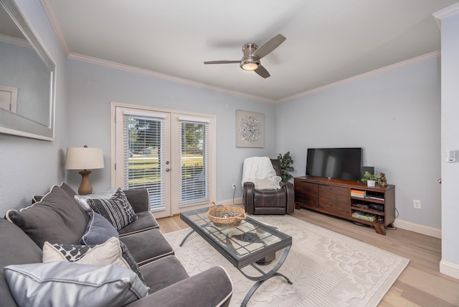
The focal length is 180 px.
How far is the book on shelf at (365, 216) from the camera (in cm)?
281.2
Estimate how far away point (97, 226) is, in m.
1.127
